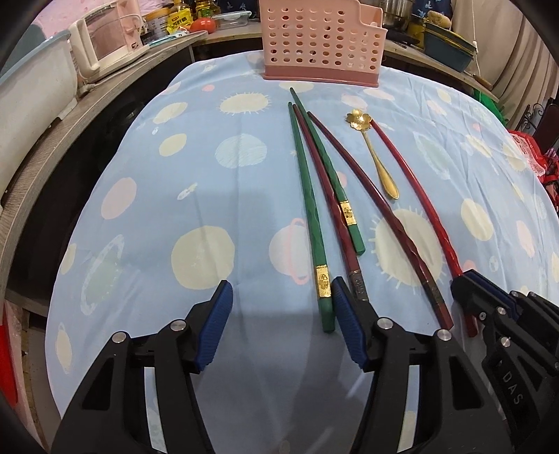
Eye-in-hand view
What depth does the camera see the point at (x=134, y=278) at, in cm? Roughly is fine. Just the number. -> 12
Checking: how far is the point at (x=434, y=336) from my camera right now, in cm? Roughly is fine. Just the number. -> 6
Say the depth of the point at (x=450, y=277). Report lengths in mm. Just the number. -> 117
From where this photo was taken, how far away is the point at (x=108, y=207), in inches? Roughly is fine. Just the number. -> 6
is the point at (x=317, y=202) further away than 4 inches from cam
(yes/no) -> yes
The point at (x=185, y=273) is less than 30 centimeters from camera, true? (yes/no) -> yes
